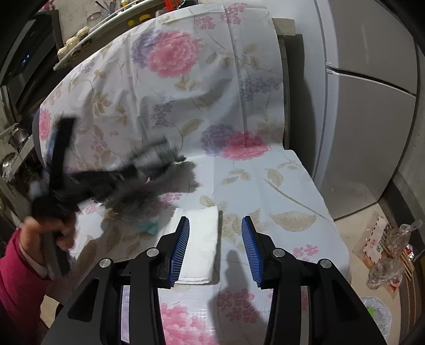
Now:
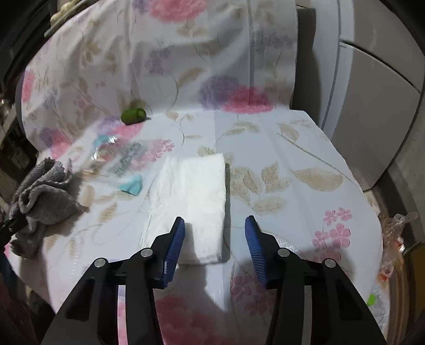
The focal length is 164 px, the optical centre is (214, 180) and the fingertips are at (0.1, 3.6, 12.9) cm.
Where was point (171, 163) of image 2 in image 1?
[179, 213]
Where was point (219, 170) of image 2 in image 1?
[213, 219]
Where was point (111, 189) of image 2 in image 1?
[134, 229]
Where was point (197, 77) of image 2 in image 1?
[197, 127]
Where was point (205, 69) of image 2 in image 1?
[203, 120]
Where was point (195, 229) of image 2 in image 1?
[193, 262]
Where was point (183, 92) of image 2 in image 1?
[187, 141]
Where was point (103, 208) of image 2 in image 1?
[129, 245]
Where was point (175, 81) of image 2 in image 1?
[179, 131]
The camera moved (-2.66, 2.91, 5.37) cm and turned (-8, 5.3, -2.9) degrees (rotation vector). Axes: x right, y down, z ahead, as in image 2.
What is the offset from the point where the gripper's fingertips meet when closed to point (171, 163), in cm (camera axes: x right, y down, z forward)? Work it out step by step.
In image 1: (179, 213)
Lens distortion: too large to triangulate
Estimated depth ~ 16.9 cm
Right of the camera ~ -4.5 cm
Down from the camera ~ -1.9 cm
Offset = (right, down, depth) - fingertips = (-4.5, -1.9, 16.9) - (0.1, 3.6, 12.9) = (-4.6, -5.5, 4.0) cm
If I closed now, would that point be between the fingertips? no
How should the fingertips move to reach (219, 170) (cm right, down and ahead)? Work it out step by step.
In image 1: (213, 219)
Lens distortion: small
With the camera's turn undone = (213, 219) rotated by (8, -5.3, 2.9) degrees = (197, 195)
Disparity in y = 195 - 170 = 25 px
Pixels from centre = 195 - 180 = 15 px
Depth = (focal length * move down - pixels from centre * move ahead) / disparity = (164 * 2.91 - 15 * 5.37) / 25 = (477.24 - 80.55) / 25 = 396.69 / 25 = 15.9 cm
Right of the camera = (x - centre x) * depth / focal length = (219 - 214) * 15.9 / 164 = 0.5 cm
Down from the camera = (y - centre y) * depth / focal length = (170 - 180) * 15.9 / 164 = -1.0 cm
Offset = (right, down, depth) - fingertips = (0.5, -1.0, 15.9) - (0.1, 3.6, 12.9) = (0.4, -4.6, 3.0) cm
If I closed now, would that point be between the fingertips? no
